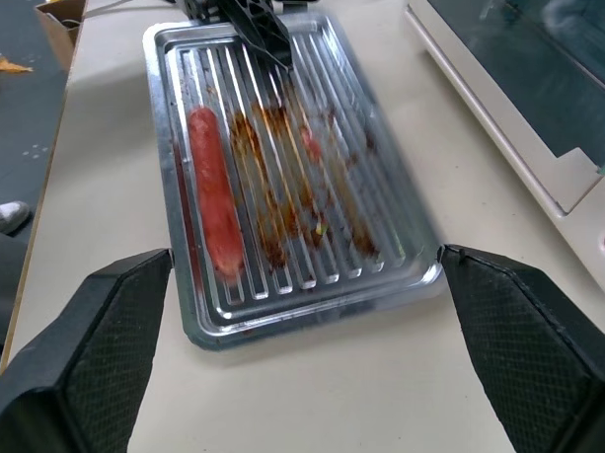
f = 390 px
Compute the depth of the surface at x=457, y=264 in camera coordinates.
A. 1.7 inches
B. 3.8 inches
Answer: B
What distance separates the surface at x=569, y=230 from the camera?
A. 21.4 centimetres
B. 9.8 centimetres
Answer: A
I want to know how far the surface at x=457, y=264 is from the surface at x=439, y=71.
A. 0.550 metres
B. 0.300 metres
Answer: B
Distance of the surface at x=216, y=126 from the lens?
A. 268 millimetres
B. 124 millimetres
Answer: A
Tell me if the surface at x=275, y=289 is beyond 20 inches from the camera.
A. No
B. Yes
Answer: A
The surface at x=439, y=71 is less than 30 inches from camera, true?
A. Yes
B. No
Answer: A
